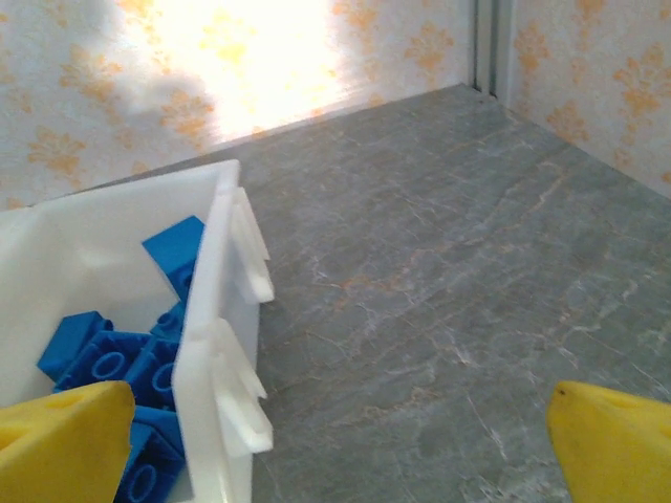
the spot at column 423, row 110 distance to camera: 42.7 cm
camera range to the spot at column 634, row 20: 30.0 cm
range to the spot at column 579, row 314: 20.1 cm
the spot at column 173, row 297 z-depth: 26.3 cm
